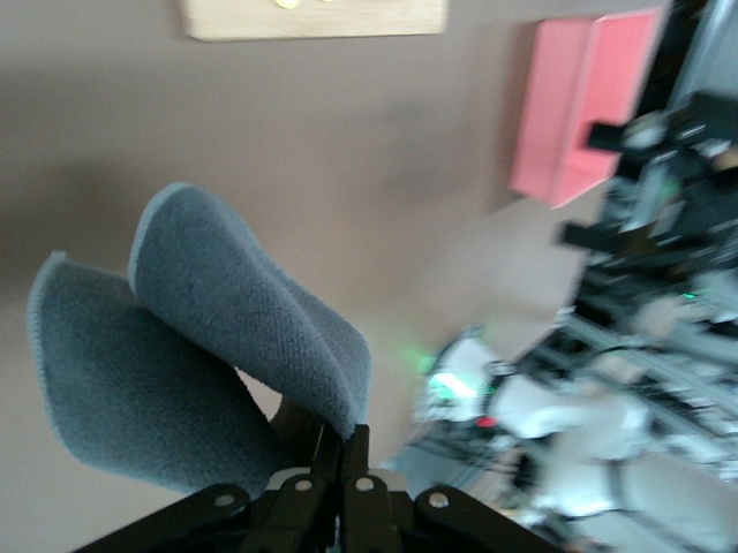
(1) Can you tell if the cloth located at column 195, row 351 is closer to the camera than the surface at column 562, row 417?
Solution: Yes.
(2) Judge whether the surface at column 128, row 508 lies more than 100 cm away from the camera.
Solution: No.
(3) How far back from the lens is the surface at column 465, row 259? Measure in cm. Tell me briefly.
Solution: Looking through the camera, the surface at column 465, row 259 is about 92.2 cm away.
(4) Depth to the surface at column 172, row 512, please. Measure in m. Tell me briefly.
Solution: The range from the camera to the surface at column 172, row 512 is 0.104 m.
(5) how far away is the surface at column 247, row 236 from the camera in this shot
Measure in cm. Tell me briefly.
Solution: Measured from the camera, the surface at column 247, row 236 is 16.9 cm away.
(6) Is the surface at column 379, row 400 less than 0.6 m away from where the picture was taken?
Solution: No.
